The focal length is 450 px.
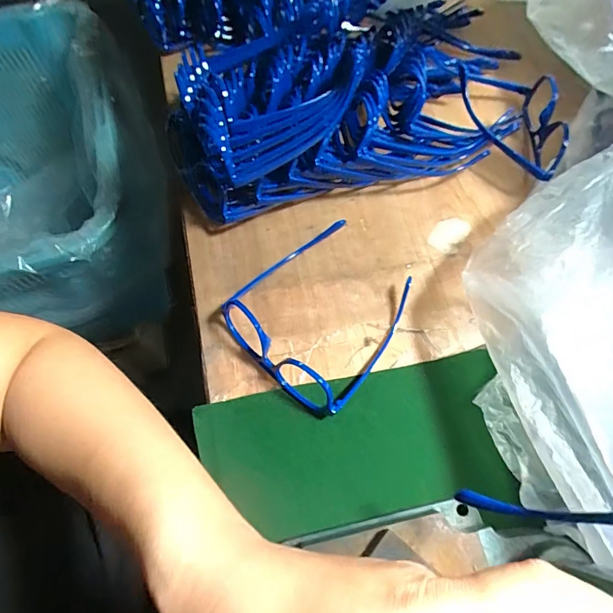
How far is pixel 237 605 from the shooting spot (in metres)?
0.130

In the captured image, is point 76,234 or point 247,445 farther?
point 76,234

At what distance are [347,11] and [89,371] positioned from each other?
17.12 inches

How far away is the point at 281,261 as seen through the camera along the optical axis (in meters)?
0.395

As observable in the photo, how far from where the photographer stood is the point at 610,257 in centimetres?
29.2

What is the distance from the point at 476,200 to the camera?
42.2cm

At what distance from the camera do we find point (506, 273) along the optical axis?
0.314 m

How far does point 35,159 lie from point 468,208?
83.2 centimetres

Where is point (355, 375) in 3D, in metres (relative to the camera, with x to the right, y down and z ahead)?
(0.039, 0.055, 0.357)

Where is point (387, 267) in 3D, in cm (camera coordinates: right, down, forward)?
(7.1, -3.4, 39.4)

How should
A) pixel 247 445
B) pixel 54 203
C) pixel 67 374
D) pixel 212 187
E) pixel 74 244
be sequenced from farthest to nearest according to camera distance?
pixel 54 203, pixel 74 244, pixel 212 187, pixel 247 445, pixel 67 374

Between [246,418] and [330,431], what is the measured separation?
2.56 inches

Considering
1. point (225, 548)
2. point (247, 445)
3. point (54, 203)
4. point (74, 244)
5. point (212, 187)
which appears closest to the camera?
point (225, 548)

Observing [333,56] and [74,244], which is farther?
[74,244]

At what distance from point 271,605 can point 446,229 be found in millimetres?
354

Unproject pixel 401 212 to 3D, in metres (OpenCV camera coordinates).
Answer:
(0.089, -0.087, 0.418)

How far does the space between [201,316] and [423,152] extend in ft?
0.814

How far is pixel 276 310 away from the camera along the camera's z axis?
38.0cm

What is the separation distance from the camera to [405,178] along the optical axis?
1.392 feet

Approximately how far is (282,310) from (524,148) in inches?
11.30

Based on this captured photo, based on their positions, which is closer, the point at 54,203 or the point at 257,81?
the point at 257,81

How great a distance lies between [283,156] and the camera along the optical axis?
35.9 centimetres

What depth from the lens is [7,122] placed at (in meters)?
0.822
